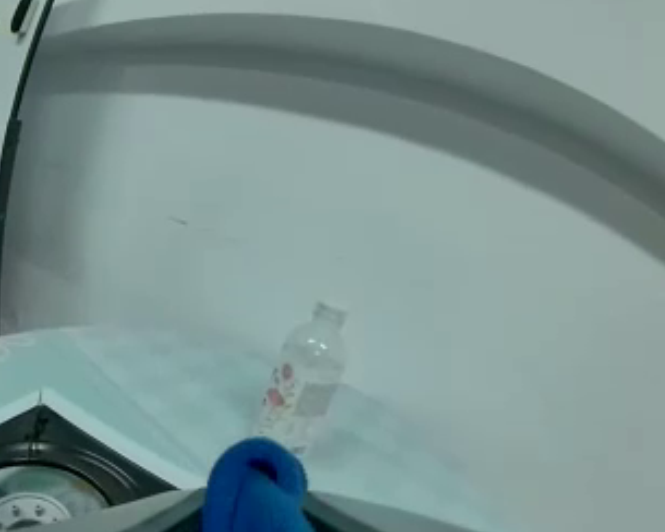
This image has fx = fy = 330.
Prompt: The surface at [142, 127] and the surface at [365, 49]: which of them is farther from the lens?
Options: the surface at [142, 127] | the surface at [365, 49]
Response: the surface at [142, 127]

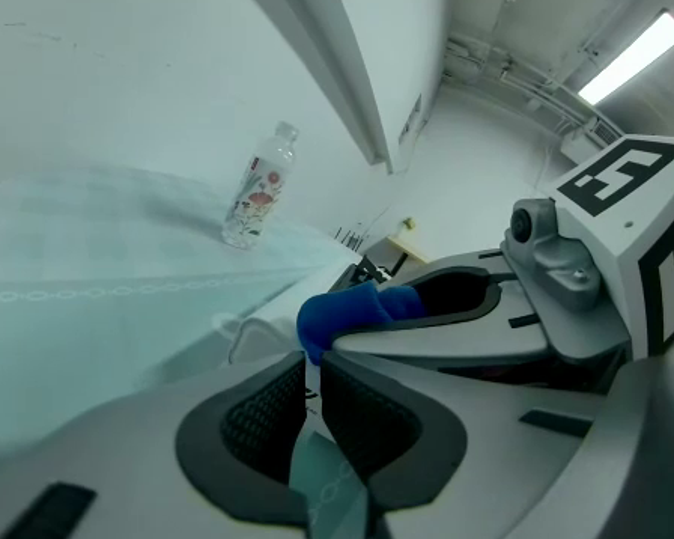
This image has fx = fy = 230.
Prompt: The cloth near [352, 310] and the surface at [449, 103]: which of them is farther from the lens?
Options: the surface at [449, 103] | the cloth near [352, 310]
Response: the surface at [449, 103]

